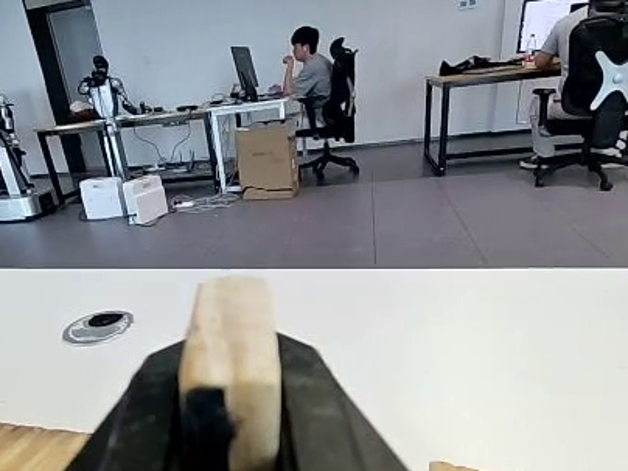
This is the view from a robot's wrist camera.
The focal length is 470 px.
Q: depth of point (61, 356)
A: 0.277 m
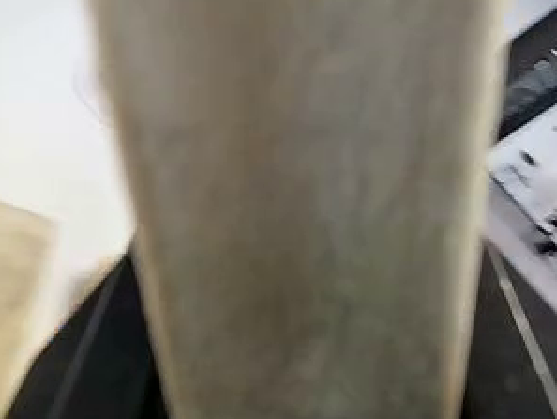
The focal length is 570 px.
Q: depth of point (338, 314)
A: 0.055 m
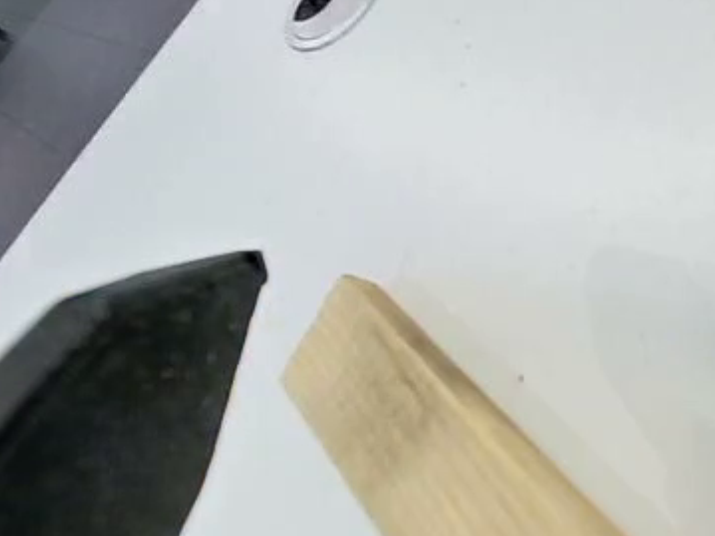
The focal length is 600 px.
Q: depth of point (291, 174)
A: 0.274 m
